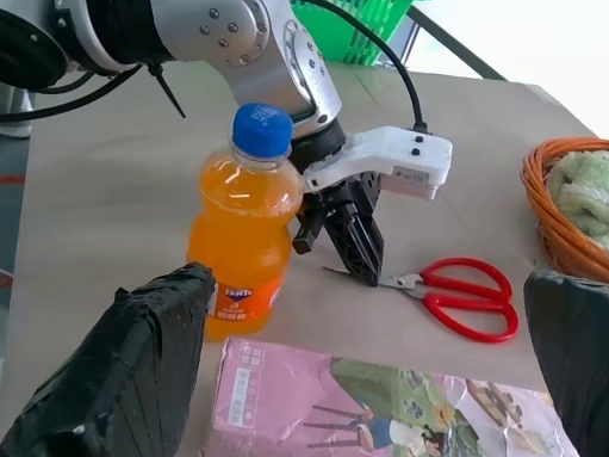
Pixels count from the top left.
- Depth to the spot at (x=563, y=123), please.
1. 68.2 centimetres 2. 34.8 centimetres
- 1
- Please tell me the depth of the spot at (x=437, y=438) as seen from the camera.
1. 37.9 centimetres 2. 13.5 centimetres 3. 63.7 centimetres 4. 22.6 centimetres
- 4
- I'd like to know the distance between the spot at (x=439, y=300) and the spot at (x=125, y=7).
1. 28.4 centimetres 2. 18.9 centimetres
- 1
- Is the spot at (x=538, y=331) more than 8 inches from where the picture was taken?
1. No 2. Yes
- 1
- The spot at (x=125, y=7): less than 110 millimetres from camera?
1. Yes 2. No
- 2
